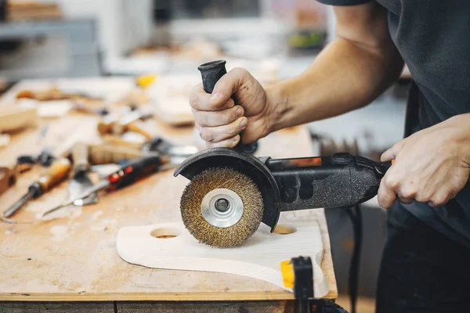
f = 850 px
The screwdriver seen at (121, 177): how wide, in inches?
1.1 in

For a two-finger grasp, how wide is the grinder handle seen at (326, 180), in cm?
6.7 cm

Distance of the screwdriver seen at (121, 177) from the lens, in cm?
136.3 cm

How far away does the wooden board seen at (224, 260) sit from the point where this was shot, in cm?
109.7 cm

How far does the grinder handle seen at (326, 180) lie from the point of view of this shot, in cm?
113.5 cm

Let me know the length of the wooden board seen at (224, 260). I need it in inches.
10.7 in

